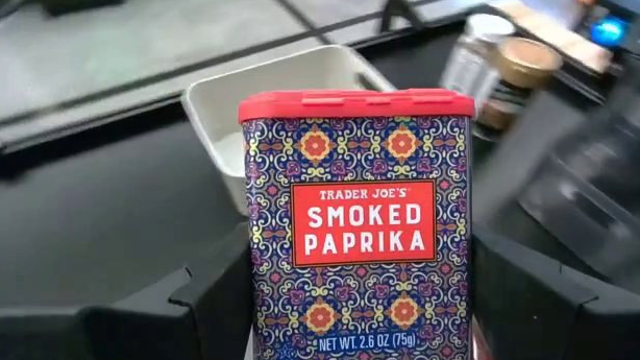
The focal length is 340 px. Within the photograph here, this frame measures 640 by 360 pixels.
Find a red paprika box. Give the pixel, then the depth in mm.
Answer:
(354, 220), 85 mm

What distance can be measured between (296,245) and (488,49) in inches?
16.69

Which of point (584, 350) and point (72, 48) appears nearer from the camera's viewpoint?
point (584, 350)

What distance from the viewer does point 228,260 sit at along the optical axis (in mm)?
77

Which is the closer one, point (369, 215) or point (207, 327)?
point (207, 327)

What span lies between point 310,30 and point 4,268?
7.806 feet

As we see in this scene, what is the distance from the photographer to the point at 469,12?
24.54 inches

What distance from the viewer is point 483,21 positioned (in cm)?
39.9

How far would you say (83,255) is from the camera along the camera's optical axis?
1.021ft

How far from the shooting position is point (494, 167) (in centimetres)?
40.3

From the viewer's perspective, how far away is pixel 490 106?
39.2cm

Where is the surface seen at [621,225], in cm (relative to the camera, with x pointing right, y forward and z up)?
(25.5, 27.7, -3.9)

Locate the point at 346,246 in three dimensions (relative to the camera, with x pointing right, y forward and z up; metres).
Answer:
(0.007, 0.085, -0.017)

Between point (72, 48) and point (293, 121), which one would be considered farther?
point (72, 48)

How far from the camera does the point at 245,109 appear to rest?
83 millimetres

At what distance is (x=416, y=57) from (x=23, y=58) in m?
2.516

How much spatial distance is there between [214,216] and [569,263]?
1.177ft

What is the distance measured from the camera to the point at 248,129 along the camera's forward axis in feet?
0.278
